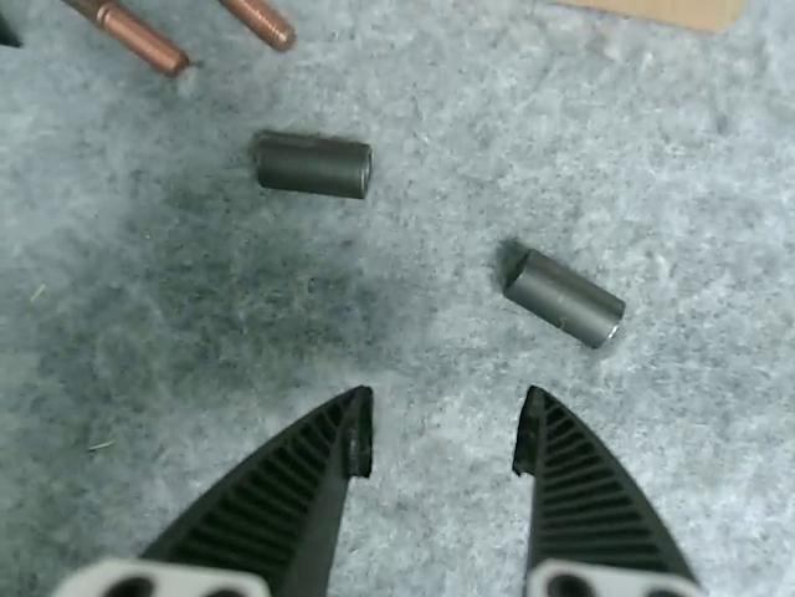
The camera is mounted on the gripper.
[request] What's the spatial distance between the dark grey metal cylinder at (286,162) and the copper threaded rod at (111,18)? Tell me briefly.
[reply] My estimate is 77 millimetres.
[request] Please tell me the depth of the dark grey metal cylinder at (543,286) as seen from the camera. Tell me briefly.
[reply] 171 millimetres, roughly.
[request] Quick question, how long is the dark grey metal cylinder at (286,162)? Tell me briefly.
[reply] Roughly 36 millimetres at its longest.
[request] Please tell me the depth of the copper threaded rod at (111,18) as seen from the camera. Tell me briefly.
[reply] 183 millimetres.
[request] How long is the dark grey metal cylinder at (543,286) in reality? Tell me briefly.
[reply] My estimate is 36 millimetres.
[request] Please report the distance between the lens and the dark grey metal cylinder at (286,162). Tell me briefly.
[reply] Estimated at 175 millimetres.
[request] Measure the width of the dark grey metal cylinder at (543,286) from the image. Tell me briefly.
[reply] roughly 17 millimetres
